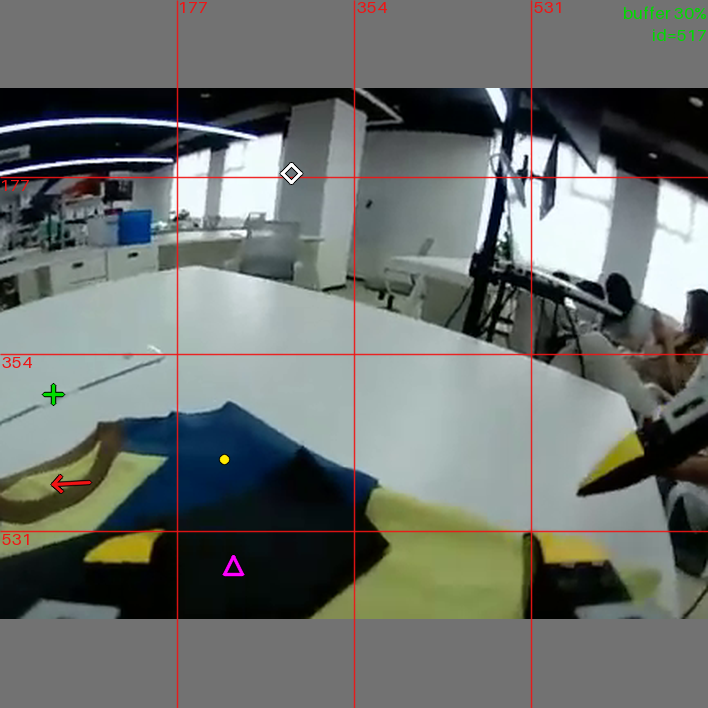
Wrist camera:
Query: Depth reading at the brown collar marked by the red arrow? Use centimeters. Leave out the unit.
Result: 16
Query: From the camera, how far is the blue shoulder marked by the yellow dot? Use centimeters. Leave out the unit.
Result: 22
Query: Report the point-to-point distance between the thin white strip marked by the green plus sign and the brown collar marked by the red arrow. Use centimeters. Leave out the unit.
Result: 16
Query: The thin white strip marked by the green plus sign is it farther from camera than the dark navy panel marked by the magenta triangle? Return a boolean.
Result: True
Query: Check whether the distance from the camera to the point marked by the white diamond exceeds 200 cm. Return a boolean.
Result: True
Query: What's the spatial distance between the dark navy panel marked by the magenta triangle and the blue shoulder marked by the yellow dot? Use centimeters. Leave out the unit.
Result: 9
